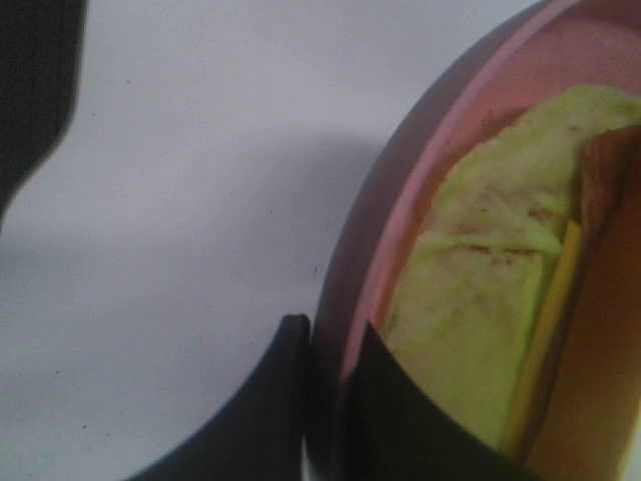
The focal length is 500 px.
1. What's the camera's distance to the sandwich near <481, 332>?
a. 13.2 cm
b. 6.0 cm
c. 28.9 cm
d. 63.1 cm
a. 13.2 cm
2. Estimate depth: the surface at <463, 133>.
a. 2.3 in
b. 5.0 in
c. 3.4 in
b. 5.0 in
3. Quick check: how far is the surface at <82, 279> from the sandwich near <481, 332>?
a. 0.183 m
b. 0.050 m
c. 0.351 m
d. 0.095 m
a. 0.183 m
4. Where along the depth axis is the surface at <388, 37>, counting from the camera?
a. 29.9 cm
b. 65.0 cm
a. 29.9 cm
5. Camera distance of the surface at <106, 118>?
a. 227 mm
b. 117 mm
a. 227 mm
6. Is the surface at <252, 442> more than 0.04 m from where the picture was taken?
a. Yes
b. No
a. Yes
